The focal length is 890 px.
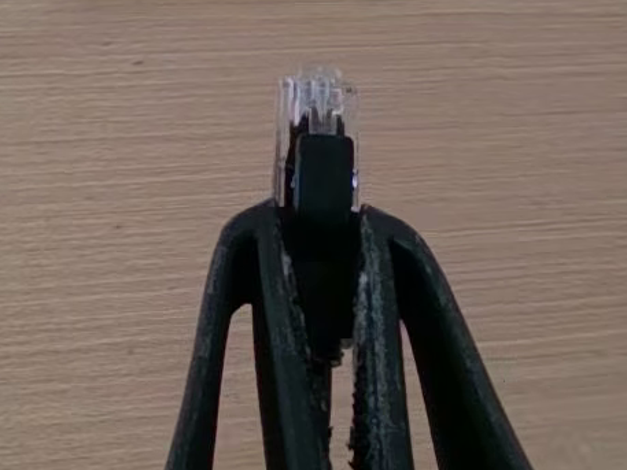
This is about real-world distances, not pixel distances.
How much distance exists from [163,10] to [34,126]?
0.219 ft

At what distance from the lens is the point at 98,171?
0.294m

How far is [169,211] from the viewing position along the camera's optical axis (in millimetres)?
292

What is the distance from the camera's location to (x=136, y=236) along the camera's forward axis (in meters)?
0.286

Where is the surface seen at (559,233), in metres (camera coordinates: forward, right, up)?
(0.314, 0.083, 0.000)

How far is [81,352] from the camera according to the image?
26.7cm

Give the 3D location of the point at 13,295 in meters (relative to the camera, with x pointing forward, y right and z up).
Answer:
(0.271, -0.093, -0.019)

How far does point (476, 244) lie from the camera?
30.7 cm

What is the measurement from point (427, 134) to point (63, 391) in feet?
0.503

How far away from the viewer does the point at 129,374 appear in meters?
0.266

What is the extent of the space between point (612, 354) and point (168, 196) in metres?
0.153

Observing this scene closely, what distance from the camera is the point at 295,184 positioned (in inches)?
4.68

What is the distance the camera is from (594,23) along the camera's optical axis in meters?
0.362

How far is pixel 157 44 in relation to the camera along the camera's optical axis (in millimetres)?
321

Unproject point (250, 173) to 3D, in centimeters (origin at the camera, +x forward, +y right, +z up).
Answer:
(30.4, -2.2, 2.1)

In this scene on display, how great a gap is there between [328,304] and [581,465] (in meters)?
0.188
